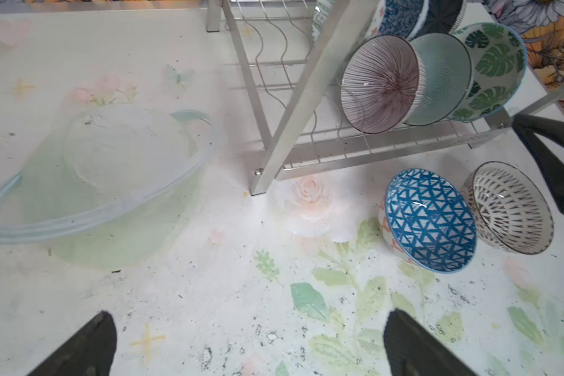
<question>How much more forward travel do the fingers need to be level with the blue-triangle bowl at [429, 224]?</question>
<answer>Roughly 235 mm ahead of the tips.</answer>
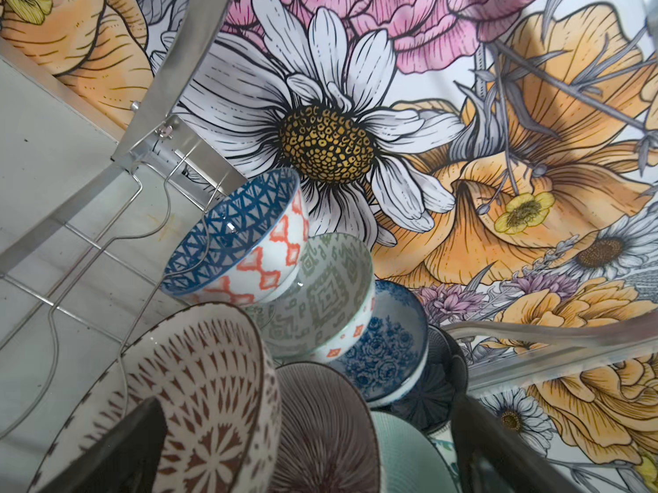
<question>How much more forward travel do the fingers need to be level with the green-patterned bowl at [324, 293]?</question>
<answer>Roughly 163 mm ahead of the tips.</answer>
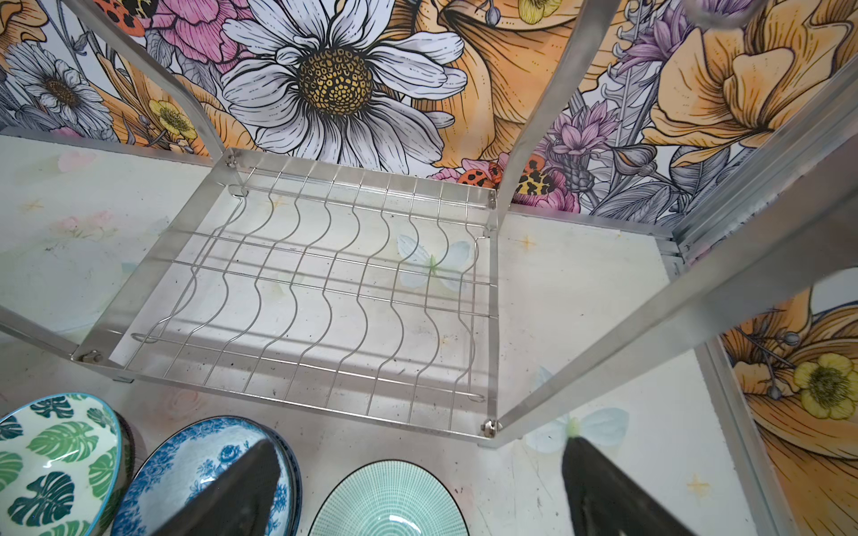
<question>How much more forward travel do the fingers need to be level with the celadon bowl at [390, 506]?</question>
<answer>Roughly 74 mm ahead of the tips.</answer>
